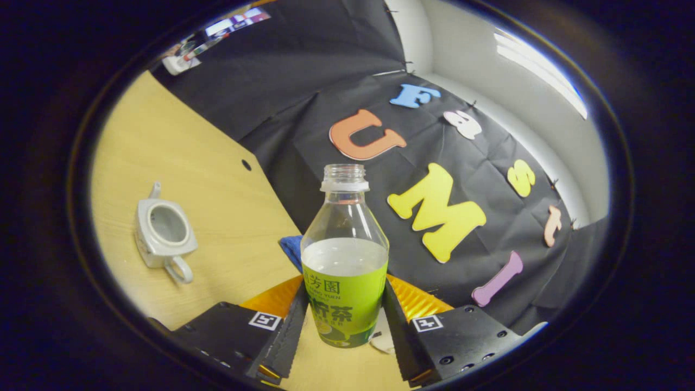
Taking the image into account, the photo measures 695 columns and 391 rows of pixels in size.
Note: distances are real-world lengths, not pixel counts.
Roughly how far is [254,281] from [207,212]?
17.6 centimetres

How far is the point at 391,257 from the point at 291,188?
18.66 inches

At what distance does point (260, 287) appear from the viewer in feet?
0.727

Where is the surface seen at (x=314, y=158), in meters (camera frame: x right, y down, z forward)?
(-0.146, -0.195, 0.697)

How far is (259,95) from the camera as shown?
1.969ft

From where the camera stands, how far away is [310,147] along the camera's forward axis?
0.724 m

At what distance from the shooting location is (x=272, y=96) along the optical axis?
667mm

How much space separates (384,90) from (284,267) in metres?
1.179

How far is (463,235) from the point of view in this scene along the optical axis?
52.9cm

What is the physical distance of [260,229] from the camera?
1.245 feet

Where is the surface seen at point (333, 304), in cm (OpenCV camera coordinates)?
(-1.0, 7.5, 9.1)

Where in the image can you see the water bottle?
(345, 260)

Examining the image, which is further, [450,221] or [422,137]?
[422,137]

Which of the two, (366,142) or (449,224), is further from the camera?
(366,142)

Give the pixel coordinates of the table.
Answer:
(178, 163)

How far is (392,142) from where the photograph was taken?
71.4 cm

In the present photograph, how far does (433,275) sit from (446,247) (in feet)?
0.400

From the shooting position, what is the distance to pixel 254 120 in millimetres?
724
